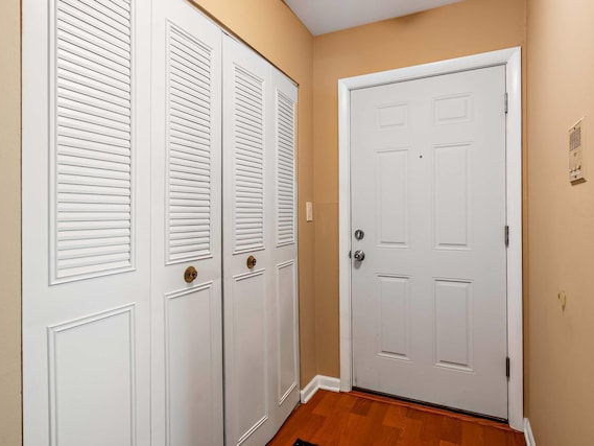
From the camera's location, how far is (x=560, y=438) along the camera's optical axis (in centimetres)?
109

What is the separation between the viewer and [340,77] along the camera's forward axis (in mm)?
2187

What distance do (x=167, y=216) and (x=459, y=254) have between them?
161 centimetres

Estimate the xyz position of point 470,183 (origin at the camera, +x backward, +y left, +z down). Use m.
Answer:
(-1.88, -1.00, -0.23)

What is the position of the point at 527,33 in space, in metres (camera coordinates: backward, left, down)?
(-1.72, -1.23, -1.01)

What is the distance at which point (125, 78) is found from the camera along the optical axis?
1.03 m

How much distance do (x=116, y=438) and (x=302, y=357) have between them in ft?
4.15

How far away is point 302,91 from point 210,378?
1.71 metres

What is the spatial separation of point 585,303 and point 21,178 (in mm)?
1422

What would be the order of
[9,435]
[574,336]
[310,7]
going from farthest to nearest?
[310,7] > [574,336] > [9,435]

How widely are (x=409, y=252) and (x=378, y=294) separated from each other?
340mm

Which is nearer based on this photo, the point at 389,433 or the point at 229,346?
the point at 229,346

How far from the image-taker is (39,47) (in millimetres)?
807

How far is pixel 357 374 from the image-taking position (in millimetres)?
2196

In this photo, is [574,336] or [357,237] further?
[357,237]

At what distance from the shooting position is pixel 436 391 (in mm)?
1985

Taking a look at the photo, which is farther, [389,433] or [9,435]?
[389,433]

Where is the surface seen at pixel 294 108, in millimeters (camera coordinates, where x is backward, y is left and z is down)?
(-2044, 11, -710)

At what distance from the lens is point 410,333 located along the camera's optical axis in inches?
80.5

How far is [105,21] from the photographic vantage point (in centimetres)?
97

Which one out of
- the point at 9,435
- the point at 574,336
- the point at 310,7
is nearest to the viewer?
the point at 9,435

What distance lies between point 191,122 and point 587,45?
4.04ft

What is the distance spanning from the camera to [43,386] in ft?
2.70
